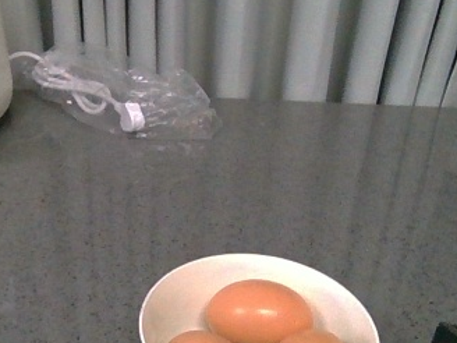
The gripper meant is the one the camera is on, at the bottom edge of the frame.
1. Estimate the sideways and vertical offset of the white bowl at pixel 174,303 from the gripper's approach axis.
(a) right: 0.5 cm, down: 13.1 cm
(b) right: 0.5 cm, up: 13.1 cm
a
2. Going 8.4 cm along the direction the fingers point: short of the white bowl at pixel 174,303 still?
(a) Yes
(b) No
a
